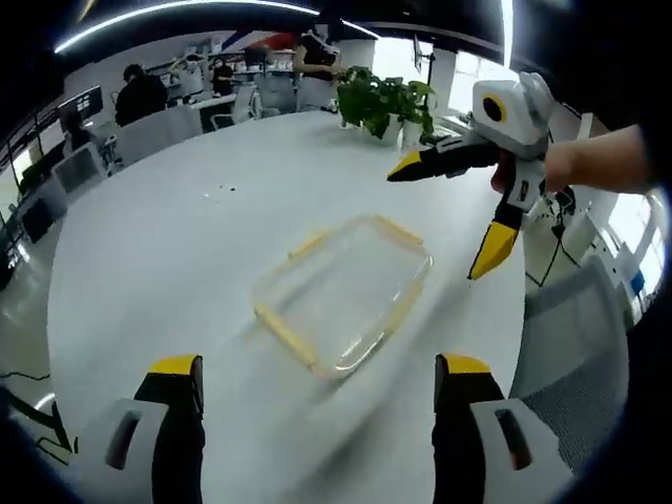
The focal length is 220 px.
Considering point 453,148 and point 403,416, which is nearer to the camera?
point 403,416

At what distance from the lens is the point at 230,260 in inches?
11.23

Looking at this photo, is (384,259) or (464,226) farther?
(464,226)

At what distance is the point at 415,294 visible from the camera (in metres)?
0.273

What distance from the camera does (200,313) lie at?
22.3cm

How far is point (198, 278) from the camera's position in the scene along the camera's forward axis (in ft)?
0.846

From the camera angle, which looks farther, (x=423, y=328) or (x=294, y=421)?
(x=423, y=328)

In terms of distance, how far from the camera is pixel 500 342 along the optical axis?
0.728 ft

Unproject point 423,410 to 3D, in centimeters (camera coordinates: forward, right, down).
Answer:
(16.9, 9.3, 15.5)

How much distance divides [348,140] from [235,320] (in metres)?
0.717

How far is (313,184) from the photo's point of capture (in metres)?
0.452

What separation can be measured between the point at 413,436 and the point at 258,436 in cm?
14.4

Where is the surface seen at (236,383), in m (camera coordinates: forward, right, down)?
(0.176, -0.091, 0.124)

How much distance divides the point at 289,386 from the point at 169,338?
14.9 cm

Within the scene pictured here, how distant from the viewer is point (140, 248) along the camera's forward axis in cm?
28.2

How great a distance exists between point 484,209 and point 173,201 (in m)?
0.767

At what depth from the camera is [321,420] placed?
0.528ft

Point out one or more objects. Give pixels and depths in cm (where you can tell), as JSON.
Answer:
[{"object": "round white table", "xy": [168, 242], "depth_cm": 29.9}, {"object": "potted plant", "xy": [383, 100], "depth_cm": 59.3}, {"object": "grey mesh chair", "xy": [572, 357]}, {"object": "clear plastic food container", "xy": [341, 294]}]
